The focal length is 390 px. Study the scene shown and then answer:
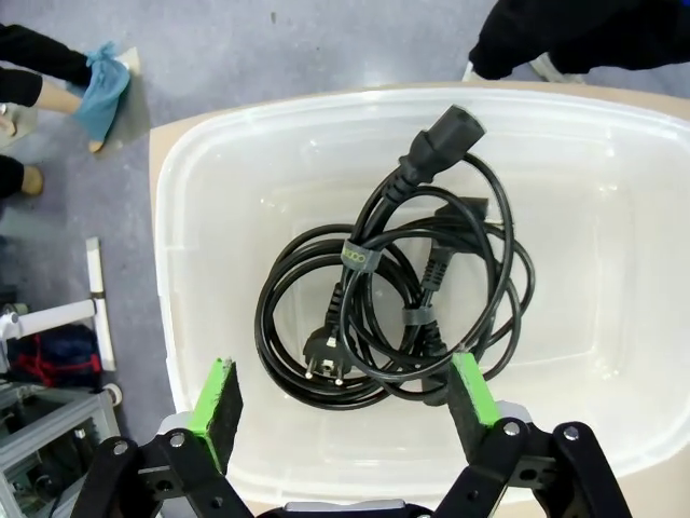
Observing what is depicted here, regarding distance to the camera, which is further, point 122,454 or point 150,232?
point 150,232

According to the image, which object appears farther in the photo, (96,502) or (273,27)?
(273,27)

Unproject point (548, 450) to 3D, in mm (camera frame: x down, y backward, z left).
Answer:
(50, -89, -56)

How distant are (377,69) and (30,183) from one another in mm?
1471

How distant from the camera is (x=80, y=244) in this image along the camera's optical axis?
1.314 m

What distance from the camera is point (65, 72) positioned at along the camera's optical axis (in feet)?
3.201

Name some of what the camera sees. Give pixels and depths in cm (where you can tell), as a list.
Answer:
- bin (178, 324): 19.6 cm
- power cables (354, 254)

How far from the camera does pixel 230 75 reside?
117.1 cm

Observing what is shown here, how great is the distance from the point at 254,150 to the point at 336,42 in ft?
3.669

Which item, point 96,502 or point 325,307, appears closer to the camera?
point 96,502

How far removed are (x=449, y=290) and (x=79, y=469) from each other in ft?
5.159

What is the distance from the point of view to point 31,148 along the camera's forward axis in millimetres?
1320

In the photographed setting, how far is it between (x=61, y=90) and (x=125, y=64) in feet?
1.147

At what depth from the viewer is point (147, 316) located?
1295 mm

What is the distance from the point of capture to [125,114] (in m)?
1.248

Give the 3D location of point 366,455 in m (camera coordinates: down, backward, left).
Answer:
(0.160, -0.309, -0.020)

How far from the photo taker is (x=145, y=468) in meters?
0.088

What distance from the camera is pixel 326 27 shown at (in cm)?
111.2
